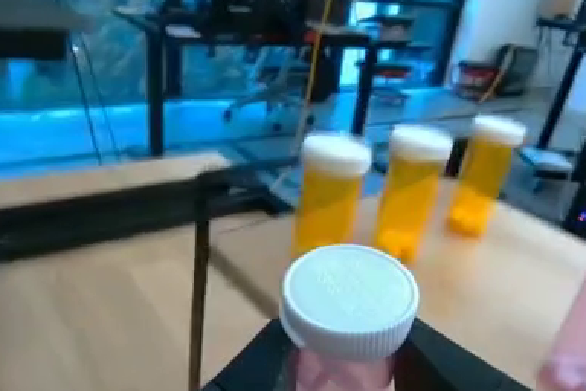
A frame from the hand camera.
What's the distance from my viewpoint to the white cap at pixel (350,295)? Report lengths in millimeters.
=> 89 mm.
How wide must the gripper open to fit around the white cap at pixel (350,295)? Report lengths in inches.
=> 1.0 in.
